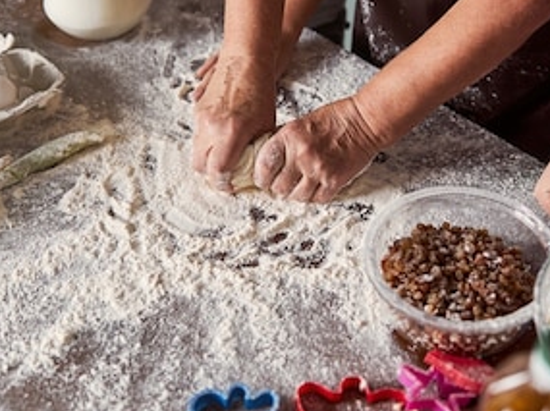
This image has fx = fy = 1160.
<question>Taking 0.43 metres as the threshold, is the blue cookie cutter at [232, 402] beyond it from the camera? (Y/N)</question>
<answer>Y.</answer>
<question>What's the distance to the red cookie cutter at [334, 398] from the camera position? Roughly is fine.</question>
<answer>92 centimetres.</answer>
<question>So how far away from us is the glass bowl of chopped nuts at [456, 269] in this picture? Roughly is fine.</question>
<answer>98 centimetres.</answer>
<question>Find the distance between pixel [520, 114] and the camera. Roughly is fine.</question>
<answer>135 centimetres.</answer>
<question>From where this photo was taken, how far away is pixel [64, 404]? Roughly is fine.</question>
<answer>91 centimetres.</answer>
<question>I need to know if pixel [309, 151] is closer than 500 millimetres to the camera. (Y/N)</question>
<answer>N.</answer>
